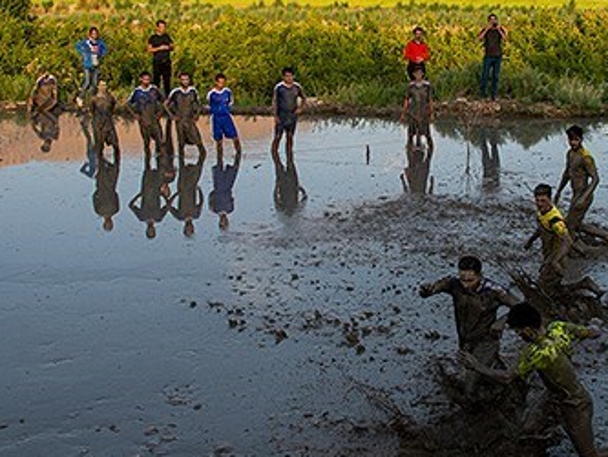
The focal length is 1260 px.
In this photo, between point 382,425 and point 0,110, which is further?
point 0,110

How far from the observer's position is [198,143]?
19702 mm

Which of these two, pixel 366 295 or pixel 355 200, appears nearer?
pixel 366 295

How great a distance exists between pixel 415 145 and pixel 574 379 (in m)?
13.6

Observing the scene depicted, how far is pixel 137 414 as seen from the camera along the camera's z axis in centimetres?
1001

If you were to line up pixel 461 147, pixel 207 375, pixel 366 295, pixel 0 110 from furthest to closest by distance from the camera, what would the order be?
1. pixel 0 110
2. pixel 461 147
3. pixel 366 295
4. pixel 207 375

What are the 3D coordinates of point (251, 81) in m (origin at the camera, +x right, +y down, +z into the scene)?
(-1.14, -3.20, 27.38)

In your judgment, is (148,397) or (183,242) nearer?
(148,397)

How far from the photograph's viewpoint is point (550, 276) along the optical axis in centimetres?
1123

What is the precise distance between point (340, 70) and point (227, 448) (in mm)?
18996

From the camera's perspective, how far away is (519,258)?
1381 centimetres

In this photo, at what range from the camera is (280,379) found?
10651 mm

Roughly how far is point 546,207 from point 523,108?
1492cm

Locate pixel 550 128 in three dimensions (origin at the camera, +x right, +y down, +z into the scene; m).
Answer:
(4.77, -1.92, 23.98)

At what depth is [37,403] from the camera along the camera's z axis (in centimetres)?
1030

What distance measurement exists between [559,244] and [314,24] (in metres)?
19.9

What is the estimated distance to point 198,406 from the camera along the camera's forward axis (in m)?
10.1

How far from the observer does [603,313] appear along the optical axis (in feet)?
38.4

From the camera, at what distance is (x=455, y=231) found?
606 inches

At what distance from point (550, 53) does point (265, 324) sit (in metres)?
17.8

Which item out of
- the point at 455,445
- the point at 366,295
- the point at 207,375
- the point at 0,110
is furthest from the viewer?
the point at 0,110

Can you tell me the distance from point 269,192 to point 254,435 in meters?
8.92

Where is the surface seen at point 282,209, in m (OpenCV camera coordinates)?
(-0.29, -0.26, 17.08)
